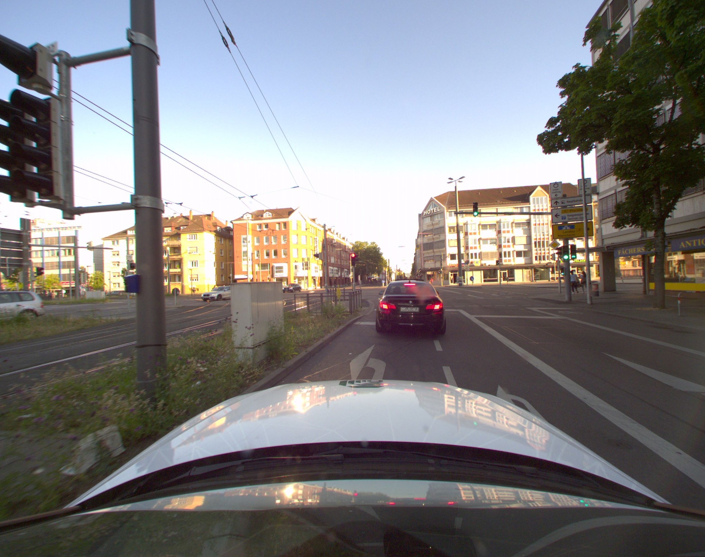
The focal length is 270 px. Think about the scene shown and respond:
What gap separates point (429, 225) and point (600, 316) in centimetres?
5321

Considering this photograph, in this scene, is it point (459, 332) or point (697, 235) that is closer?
point (459, 332)

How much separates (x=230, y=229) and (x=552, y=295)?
209 ft

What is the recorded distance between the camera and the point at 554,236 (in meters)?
15.4

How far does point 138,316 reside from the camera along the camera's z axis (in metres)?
3.01

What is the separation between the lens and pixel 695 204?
12.7 m

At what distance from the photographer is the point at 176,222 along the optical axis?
74234 millimetres

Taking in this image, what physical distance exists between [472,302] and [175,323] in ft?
50.7

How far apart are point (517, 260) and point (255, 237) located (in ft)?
194

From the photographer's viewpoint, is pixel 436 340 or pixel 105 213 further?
pixel 436 340

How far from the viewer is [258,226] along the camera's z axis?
65355 mm

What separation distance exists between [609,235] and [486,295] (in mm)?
8831

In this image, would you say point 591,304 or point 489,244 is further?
point 489,244

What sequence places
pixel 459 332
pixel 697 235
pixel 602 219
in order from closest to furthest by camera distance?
pixel 459 332
pixel 697 235
pixel 602 219

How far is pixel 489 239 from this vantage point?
56512 millimetres

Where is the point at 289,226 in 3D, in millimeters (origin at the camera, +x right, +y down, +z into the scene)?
(-14684, -12170, 63718)

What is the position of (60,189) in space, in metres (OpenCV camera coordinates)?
(-3.23, -0.98, 3.04)

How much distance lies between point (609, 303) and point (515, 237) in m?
48.7

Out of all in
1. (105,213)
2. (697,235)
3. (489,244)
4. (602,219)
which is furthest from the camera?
(489,244)

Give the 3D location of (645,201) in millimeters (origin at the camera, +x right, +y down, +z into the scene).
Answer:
(13224, -3415, 11871)

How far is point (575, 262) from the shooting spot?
52936 mm

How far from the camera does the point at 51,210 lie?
3178mm

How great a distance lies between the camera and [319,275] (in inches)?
2870
